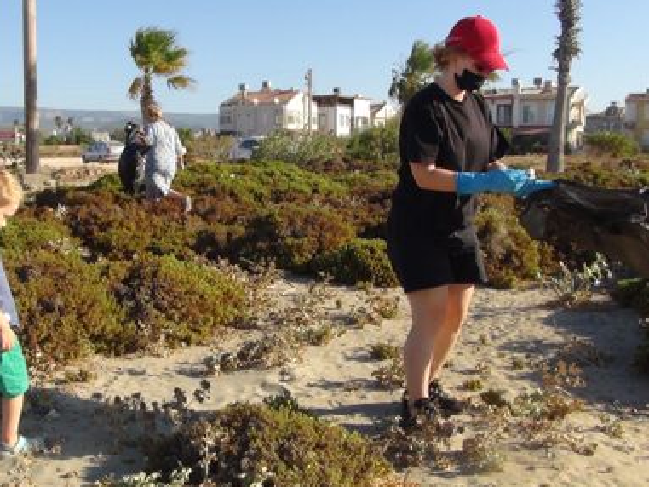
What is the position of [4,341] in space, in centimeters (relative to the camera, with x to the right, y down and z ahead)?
(-124, 38, 338)

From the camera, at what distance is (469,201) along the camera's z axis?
12.3 ft

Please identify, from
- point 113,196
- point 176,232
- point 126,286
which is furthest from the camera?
point 113,196

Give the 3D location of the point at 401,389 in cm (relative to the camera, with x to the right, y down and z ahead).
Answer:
(40, 77, 473)

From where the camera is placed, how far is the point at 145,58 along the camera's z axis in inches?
964

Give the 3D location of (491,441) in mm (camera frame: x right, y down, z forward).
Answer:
(717, 855, 3893)

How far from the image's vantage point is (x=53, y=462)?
3.66m

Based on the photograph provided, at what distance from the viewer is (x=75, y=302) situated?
5.32 m

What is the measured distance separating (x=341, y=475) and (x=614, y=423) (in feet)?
5.33

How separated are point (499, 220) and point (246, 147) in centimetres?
2674

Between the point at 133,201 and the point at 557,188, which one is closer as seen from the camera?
the point at 557,188

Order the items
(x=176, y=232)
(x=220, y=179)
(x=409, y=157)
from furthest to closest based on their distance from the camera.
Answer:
(x=220, y=179) → (x=176, y=232) → (x=409, y=157)

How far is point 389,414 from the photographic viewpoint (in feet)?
14.2

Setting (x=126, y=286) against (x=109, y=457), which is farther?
(x=126, y=286)

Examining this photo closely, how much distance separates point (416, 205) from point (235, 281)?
3.40 meters

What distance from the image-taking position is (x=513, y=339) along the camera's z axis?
5.80m

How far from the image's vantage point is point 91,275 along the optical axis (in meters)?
5.99

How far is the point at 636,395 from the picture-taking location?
482cm

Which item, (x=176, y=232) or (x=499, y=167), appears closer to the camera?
(x=499, y=167)

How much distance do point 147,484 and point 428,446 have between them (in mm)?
1211

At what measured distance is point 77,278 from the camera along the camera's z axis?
18.9 feet

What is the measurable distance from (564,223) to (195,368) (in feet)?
7.48

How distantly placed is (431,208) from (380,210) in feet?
21.4
